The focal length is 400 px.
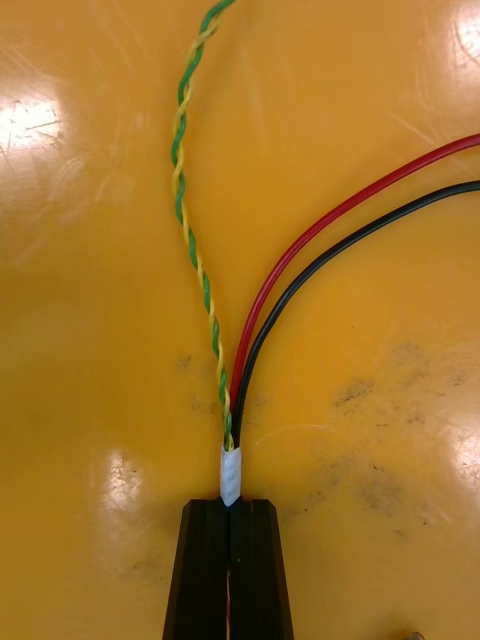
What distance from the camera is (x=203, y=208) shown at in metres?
0.080

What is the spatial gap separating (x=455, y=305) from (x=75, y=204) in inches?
3.24

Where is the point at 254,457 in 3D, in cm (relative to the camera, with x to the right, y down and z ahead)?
(0.6, 3.4, 9.6)

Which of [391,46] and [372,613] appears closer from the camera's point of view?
[391,46]

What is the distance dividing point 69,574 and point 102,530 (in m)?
0.020

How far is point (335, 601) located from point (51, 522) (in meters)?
0.081

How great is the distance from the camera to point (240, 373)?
0.292 feet

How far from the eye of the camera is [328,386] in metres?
0.090

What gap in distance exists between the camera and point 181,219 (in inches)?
3.14

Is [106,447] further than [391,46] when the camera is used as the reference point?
Yes

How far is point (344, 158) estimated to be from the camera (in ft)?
0.249

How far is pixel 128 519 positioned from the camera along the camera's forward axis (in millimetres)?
103

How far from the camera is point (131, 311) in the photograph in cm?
8.7

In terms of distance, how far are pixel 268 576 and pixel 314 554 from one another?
0.031 metres

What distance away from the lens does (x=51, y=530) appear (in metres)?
0.106

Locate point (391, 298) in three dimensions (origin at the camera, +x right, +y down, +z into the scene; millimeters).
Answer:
(34, -5, 84)

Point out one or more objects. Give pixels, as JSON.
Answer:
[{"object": "cables", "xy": [231, 479]}]

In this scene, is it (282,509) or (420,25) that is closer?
(420,25)
